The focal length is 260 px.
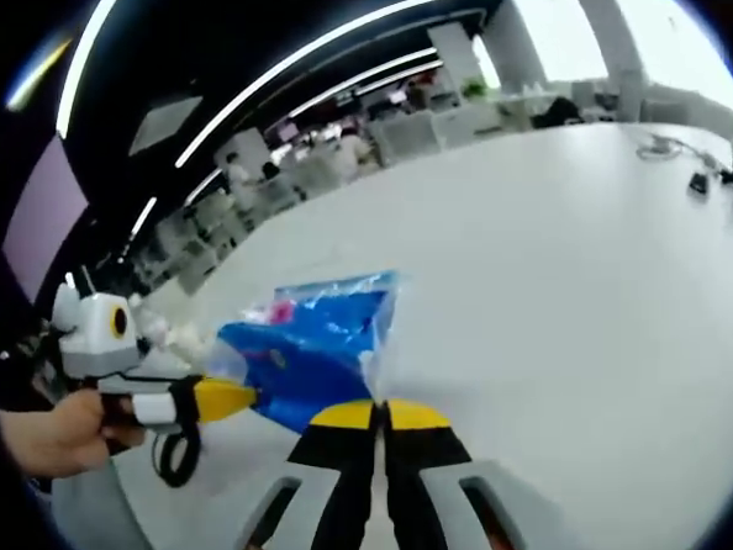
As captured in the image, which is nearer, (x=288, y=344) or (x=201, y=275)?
(x=288, y=344)

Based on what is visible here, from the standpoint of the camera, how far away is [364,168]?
2.696 m

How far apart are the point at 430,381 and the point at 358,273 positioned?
0.222 meters

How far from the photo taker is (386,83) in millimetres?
4273

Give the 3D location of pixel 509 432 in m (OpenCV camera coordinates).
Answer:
(0.093, 0.103, 0.131)

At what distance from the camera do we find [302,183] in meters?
2.830

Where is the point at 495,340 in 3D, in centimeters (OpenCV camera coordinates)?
(10.7, 5.5, 19.5)

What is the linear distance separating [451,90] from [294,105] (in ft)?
10.431

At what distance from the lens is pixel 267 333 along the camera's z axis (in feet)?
0.515

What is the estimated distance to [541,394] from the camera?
0.455 feet

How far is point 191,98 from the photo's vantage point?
2.120 metres

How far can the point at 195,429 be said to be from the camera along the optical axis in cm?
24.2

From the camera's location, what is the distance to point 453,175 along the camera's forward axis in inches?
22.14

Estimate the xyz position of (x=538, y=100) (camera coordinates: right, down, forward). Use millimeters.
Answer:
(1642, -1731, 1700)

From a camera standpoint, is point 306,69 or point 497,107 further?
point 306,69

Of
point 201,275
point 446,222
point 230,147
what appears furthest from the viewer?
point 230,147

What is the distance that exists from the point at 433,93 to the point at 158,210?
620.1cm

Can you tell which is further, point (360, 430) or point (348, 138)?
point (348, 138)

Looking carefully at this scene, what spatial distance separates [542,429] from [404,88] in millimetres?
5831

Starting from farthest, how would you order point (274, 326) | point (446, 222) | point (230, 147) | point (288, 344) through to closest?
point (230, 147)
point (446, 222)
point (274, 326)
point (288, 344)

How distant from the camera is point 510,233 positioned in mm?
298

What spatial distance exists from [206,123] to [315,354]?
16.882 feet

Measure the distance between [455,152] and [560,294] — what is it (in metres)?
0.705
